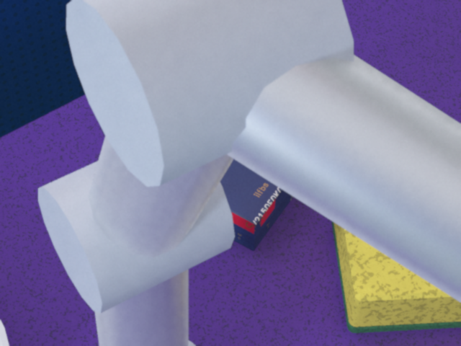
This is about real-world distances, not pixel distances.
Query: The spot at (356, 37) and the spot at (318, 29): distance?
Result: 47.0 cm
Query: How much larger is the depth of the spot at (6, 279) than that of the spot at (318, 29)?
Result: 35.0 cm
Query: Compare the spot at (403, 107) with the spot at (356, 37): which one is closer to the camera?
Result: the spot at (403, 107)
Query: Of the spot at (120, 27) and the spot at (431, 32), which sits deeper in the scene?
Result: the spot at (431, 32)
